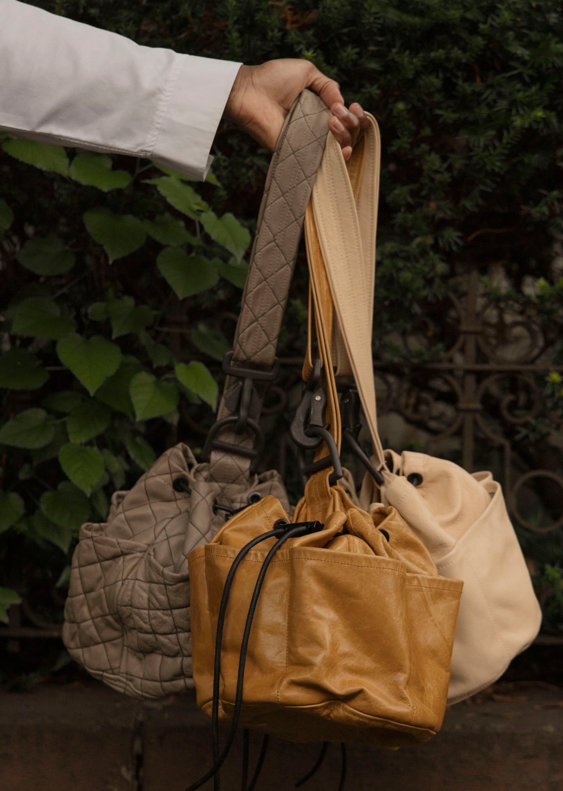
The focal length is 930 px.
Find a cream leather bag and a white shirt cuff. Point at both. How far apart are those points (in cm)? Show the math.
Cream leather bag: pixel (424, 478), depth ≈ 95.2 cm
White shirt cuff: pixel (192, 113), depth ≈ 85.6 cm
Gap in the image plane ≈ 41.5 cm
Depth gap = 95.2 - 85.6 = 9.6 cm
Total distance = √(gap in the image plane² + depth gap²) = √(41.5² + 9.6²) = 42.6 cm
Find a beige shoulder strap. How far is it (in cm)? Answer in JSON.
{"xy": [351, 255], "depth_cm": 94.0}
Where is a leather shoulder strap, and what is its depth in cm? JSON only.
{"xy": [270, 270], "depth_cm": 91.3}
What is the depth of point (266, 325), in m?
0.920
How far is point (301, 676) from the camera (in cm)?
74.7
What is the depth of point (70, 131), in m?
0.851
